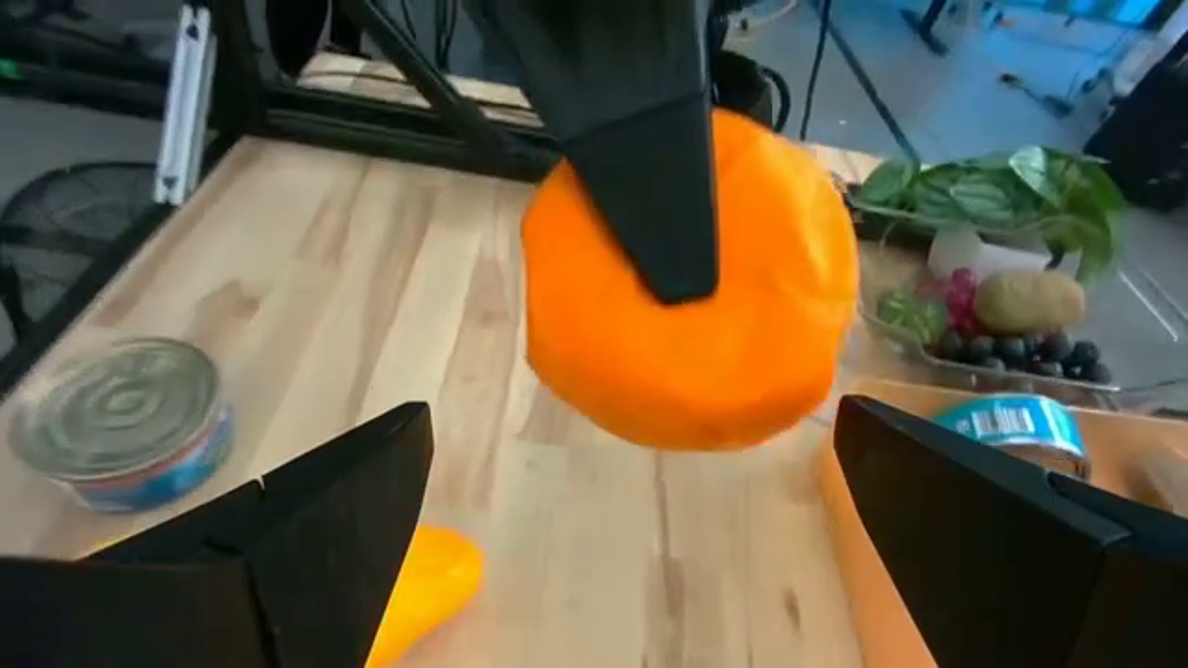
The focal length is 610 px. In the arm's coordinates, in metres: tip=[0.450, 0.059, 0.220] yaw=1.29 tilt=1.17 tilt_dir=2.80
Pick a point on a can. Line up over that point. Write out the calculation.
Can: pixel (121, 423)
Spot straight below the gripper: (648, 432)
Error right in the image ≈ -0.220 m
Error up in the image ≈ 0.113 m
Image right, in the arm's axes = (cos(yaw), sin(yaw)) = (cos(1.29), sin(1.29)) = (0.277, 0.961)
Image up, in the arm's axes = (-sin(yaw), cos(yaw)) = (-0.961, 0.277)
Move = error right · image right + error up · image up = -0.220 · (0.277, 0.961) + 0.113 · (-0.961, 0.277) = (-0.170, -0.180) m
Target = tip + move = (0.450, 0.059) + (-0.170, -0.180) = (0.280, -0.121) m
Length of the move = √((-0.170)² + (-0.180)²) = 0.248 m
Already lined up (within 0.02 m)? 0.248 ≥ 0.02, so no
